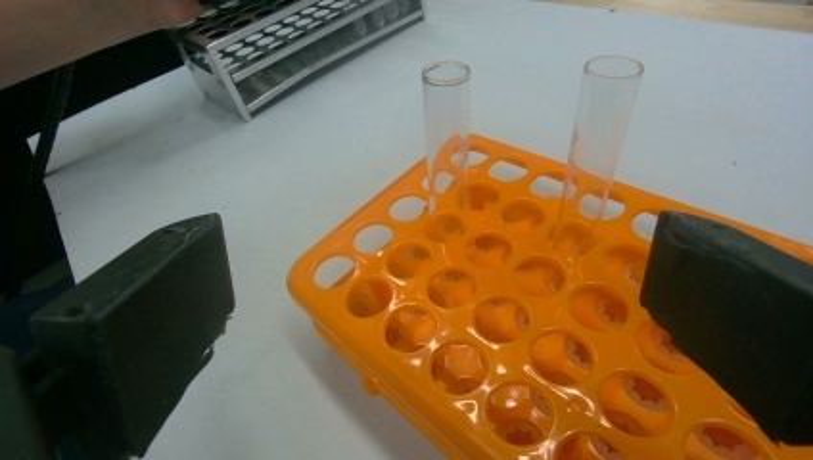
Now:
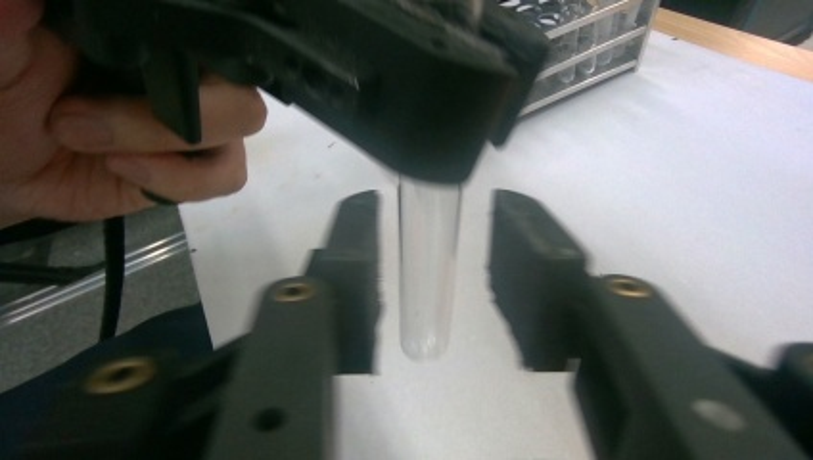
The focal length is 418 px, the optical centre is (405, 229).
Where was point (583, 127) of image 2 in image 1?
[377, 64]
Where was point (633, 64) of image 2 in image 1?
[420, 13]
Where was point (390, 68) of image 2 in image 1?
moved
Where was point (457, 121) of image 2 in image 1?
moved
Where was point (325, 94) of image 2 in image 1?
moved
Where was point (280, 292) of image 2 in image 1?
on the gripper
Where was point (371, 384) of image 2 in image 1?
hidden
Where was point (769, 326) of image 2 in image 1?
hidden
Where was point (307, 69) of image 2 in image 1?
moved
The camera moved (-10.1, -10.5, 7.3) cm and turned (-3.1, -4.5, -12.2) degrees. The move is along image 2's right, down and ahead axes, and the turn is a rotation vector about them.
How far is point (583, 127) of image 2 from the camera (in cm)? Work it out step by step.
Match in image 1: (377, 64)
Lens distortion: small
With the camera's turn undone = (377, 64) rotated by (3.1, 4.5, 12.2) degrees = (448, 38)
Shift in x = 448 - 583 = -135 px
Pixels from centre = 448 - 405 = 43 px
Depth = (focal length · move right - pixels from centre · move ahead) / shift = (418 · (-10.1) - 43 · 7.3) / (-135) = (-4221.8 - 313.9) / (-135) = -4535.7 / (-135) = 33.6 cm
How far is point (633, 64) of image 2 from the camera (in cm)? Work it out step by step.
Match in image 1: (420, 13)
Lens distortion: small
With the camera's turn undone = (420, 13) rotated by (3.1, 4.5, 12.2) degrees = (504, -7)
Shift in x = 504 - 633 = -129 px
Pixels from centre = 504 - 405 = 99 px
Depth = (focal length · move right - pixels from centre · move ahead) / shift = (418 · (-10.1) - 99 · 7.3) / (-129) = (-4221.8 - 722.7) / (-129) = -4944.5 / (-129) = 38.3 cm
